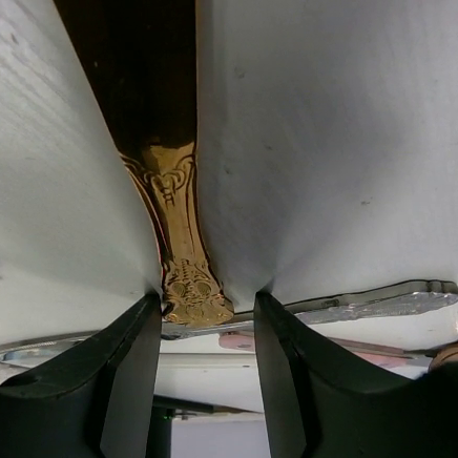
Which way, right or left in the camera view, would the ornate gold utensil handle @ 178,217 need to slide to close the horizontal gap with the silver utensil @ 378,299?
right
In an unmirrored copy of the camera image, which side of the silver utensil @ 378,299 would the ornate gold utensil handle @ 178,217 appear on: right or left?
left
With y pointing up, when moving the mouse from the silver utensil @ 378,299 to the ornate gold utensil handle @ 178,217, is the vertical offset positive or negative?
positive
